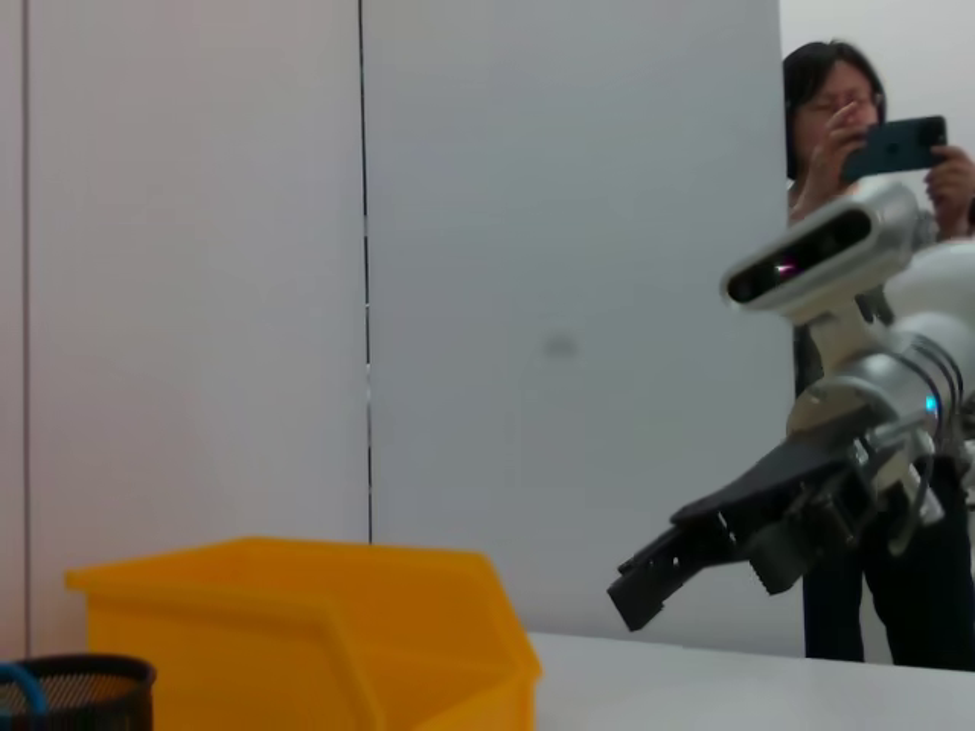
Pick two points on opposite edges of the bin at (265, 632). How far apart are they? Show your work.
Physical span ≈ 23.4 cm
Opposite edges: (89, 635), (524, 635)
Span in pixels = 524 − 89 = 435 px
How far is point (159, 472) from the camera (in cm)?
65.7
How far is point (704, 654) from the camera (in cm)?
75.6
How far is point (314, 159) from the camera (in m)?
0.85
